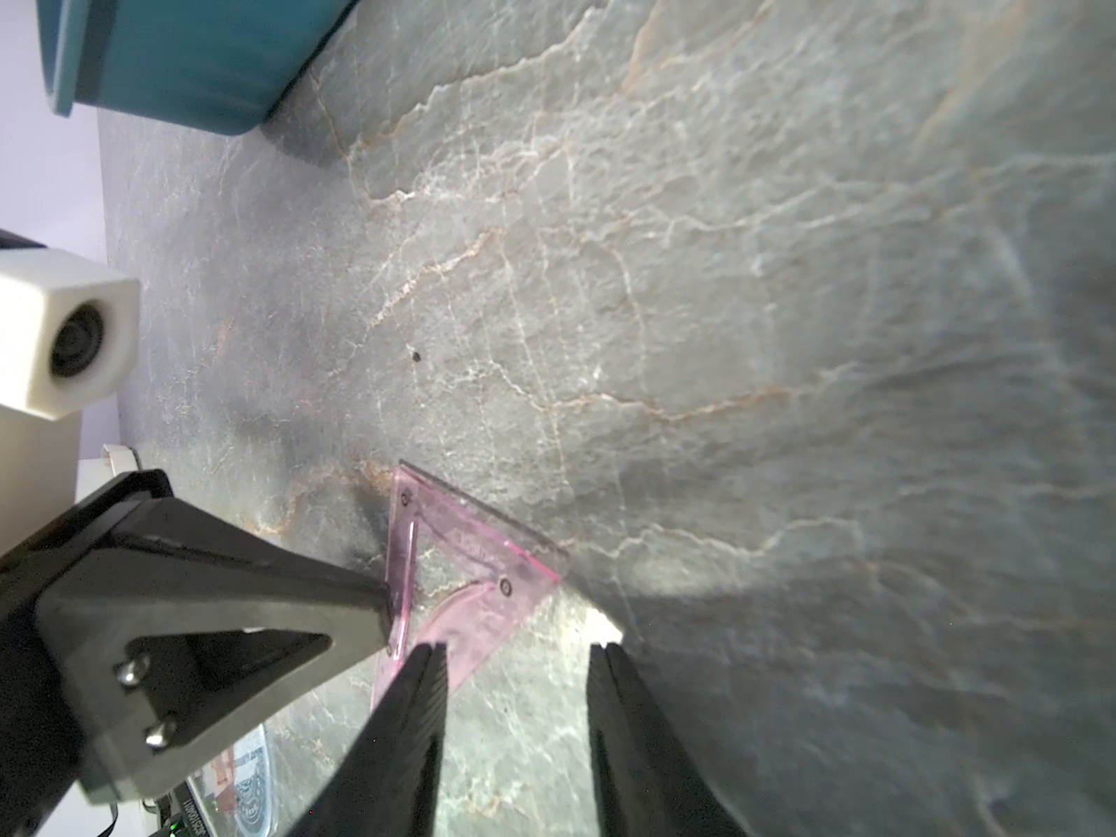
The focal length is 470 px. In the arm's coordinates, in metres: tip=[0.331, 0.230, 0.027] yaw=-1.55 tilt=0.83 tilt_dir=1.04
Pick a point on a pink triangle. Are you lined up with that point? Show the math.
Pink triangle: at (471, 552)
Going straight down, the gripper lands at: (570, 635)
Offset right in the image: about -0.033 m
Offset up in the image: about 0.011 m
Image right, in the arm's axes = (cos(yaw), sin(yaw)) = (cos(-1.55), sin(-1.55)) = (0.021, -1.000)
Image up, in the arm's axes = (-sin(yaw), cos(yaw)) = (1.000, 0.021)
Move = offset right * image right + offset up * image up = -0.033 * (0.021, -1.000) + 0.011 * (1.000, 0.021) = (0.010, 0.033) m
Goal = tip + move = (0.331, 0.230) + (0.010, 0.033) = (0.341, 0.263) m
Length of the move = sqrt(0.010^2 + 0.033^2) = 0.034 m
Lined up (within 0.02 m)? 0.034 >= 0.02, so no
